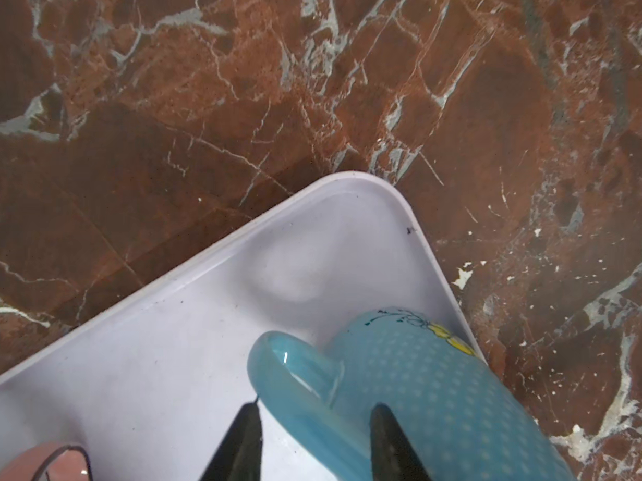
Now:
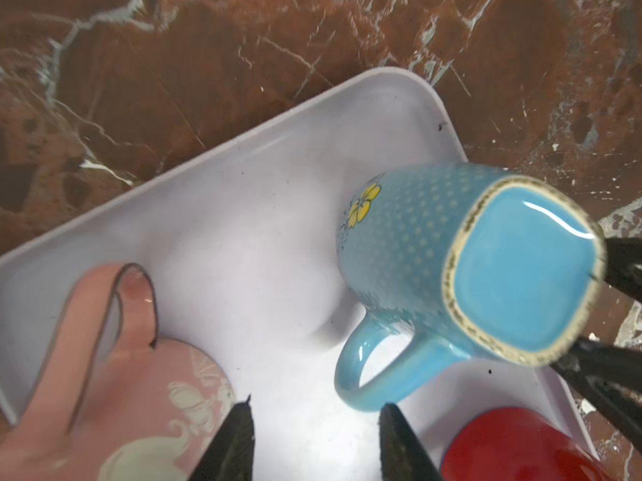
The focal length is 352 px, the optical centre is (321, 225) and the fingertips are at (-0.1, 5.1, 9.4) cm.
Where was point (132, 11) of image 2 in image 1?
[31, 119]
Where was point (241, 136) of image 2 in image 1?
[178, 268]
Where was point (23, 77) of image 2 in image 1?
out of view
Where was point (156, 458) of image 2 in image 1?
out of view
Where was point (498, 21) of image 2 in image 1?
[473, 95]
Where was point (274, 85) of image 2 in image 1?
[213, 193]
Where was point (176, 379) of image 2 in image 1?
out of view
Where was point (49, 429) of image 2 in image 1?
out of view
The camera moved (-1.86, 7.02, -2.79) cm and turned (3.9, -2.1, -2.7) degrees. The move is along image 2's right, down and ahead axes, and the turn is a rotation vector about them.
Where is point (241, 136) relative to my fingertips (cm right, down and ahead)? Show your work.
Same point in image 1: (178, 268)
Lens distortion: small
With the camera's turn undone = (178, 268) rotated by (-3.9, 2.1, 2.7) degrees = (189, 285)
Shift in y = 285 − 136 = 149 px
Pixels from centre = 285 − 225 = 60 px
Depth = (focal length × move down − pixels from centre × move ahead) / shift = (352 × 7.02 − 60 × (-2.79)) / 149 = (2471.04 − (-167.4)) / 149 = 2638.44 / 149 = 17.7 cm
Right of the camera ≈ -4.0 cm
Down from the camera ≈ -4.2 cm
Offset = (right, down, depth) − fingertips = (-4.0, -4.2, 17.7) − (-0.1, 5.1, 9.4) = (-3.9, -9.3, 8.3) cm
Is that point where the fingertips would close? no
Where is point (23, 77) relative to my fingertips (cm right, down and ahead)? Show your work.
Same point in image 1: out of view, so can't triangulate
Depth ≈ 18.5 cm
Right of the camera ≈ -15.7 cm
Down from the camera ≈ -7.3 cm
Offset = (right, down, depth) − fingertips = (-15.7, -7.3, 18.5) − (-0.1, 5.1, 9.4) = (-15.6, -12.4, 9.1) cm
Is that point where the fingertips would close? no
